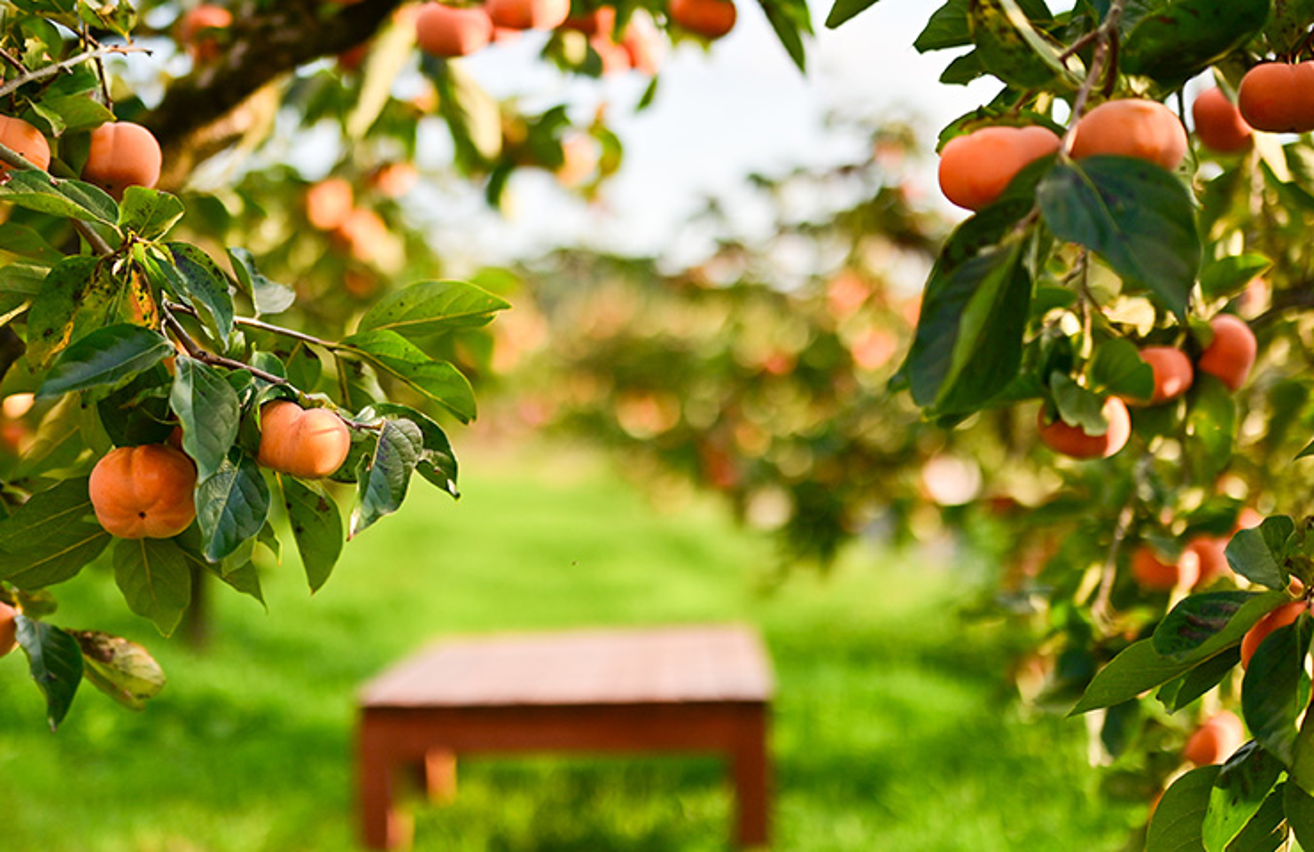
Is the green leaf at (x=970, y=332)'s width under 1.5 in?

Nope

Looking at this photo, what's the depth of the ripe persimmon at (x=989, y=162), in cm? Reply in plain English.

The z-distance from the camera to the ripe persimmon at (x=989, y=162) is 100.7 cm.

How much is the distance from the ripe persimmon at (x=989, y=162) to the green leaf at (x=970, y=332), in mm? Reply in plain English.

The real-world distance between the ripe persimmon at (x=989, y=162) and the green leaf at (x=970, y=332) is approximately 128 mm.

